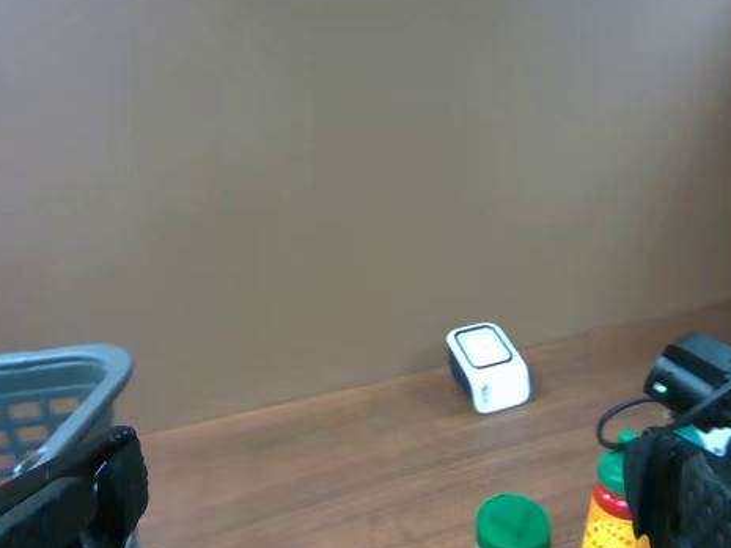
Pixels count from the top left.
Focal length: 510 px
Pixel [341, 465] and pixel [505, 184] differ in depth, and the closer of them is pixel [341, 465].
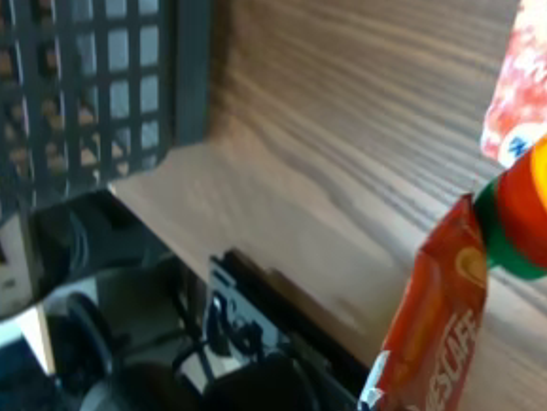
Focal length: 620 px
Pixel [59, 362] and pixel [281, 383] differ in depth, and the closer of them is pixel [281, 383].
